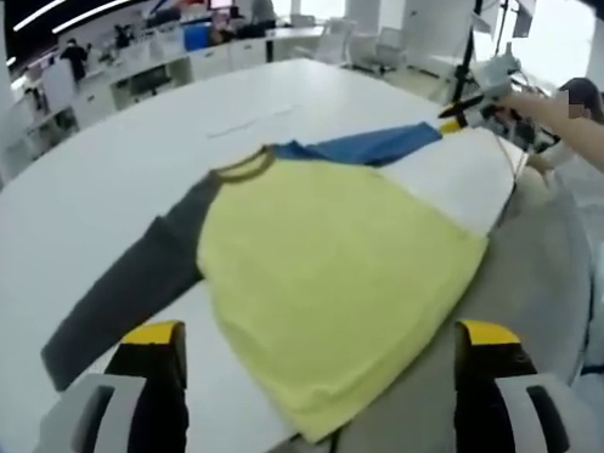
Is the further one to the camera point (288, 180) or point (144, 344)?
point (288, 180)

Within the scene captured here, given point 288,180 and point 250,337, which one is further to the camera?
point 288,180

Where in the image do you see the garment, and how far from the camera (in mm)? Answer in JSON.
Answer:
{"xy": [331, 260], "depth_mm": 329}

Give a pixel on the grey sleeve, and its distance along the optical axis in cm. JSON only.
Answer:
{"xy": [126, 288], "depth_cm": 29.4}

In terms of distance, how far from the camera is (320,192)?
41.8cm

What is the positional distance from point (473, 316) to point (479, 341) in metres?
0.246

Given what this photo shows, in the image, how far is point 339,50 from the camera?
2.147 meters

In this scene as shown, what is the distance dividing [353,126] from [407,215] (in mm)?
314

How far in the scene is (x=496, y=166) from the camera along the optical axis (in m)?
0.491

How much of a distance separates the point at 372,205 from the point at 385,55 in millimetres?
3647

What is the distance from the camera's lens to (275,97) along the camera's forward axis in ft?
2.426

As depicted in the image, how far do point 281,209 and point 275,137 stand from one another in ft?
0.779

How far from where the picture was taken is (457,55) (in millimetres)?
3220

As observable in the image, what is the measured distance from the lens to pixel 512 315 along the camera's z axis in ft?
0.818

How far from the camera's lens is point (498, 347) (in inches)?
2.71

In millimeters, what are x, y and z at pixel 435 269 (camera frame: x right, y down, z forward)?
(179, 59, 312)

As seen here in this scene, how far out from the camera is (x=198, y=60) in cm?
186.1

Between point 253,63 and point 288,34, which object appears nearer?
point 253,63

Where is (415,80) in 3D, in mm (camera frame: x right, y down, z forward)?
(1875, -2447, 3534)

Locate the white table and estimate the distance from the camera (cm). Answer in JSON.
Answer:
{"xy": [100, 186], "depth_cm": 45.9}
